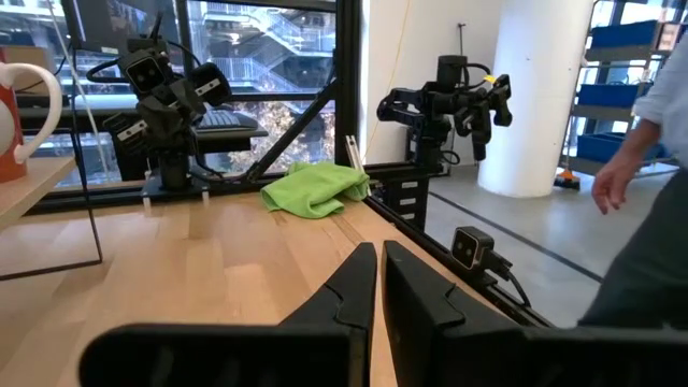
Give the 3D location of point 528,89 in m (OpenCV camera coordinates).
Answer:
(1.769, -1.051, 3.374)

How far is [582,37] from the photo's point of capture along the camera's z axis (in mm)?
3192

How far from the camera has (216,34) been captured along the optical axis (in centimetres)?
286.3

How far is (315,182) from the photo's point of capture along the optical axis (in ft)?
2.442

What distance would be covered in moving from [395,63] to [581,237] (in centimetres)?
227.4

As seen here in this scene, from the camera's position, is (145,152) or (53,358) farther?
(145,152)

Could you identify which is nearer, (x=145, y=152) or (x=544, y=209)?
(x=145, y=152)

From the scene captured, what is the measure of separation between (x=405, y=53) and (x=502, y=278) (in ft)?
11.125

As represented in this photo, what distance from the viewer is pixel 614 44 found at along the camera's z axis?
3.435 m

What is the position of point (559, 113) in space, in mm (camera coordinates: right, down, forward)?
(2091, -827, 3398)

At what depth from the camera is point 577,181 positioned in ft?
12.773

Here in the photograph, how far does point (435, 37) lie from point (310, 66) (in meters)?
1.315

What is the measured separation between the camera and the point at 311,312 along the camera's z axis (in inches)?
2.42

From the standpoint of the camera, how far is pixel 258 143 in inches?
47.74

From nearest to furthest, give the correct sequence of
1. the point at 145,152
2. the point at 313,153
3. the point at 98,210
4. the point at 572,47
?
the point at 145,152, the point at 98,210, the point at 313,153, the point at 572,47

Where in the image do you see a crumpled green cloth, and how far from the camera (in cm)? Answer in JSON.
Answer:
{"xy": [312, 185], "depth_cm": 73.0}

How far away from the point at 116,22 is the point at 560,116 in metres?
3.699

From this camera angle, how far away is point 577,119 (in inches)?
150.84
